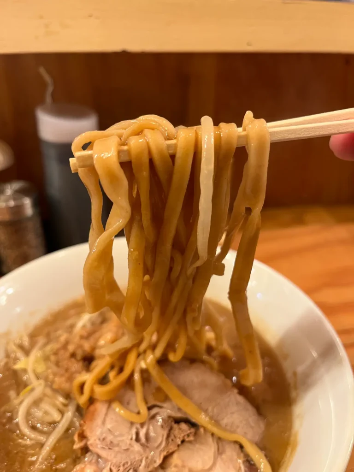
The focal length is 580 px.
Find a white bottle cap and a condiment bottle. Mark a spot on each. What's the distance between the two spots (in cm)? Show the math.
White bottle cap: pixel (63, 121), depth ≈ 59.2 cm
Condiment bottle: pixel (61, 174), depth ≈ 62.3 cm
Offset in the image plane ≈ 5.0 cm
Depth offset = 62.3 - 59.2 = 3.1 cm
Straight-line distance = √(offset in the image plane² + depth offset²) = √(5.0² + 3.1²) = 5.9 cm
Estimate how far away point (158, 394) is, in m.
0.486
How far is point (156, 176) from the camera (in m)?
0.415
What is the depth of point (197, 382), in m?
0.494
